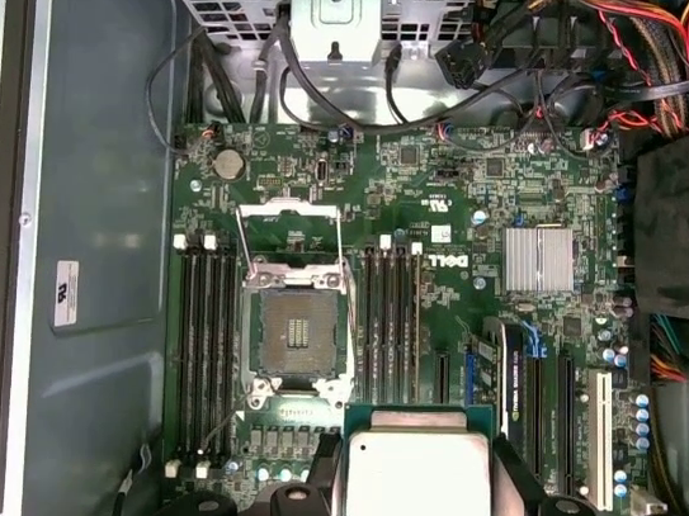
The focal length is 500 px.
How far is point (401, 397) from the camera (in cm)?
33.2
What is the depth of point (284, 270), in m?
0.333
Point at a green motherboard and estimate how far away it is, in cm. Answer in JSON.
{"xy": [451, 279], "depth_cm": 33.8}
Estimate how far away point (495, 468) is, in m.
0.141
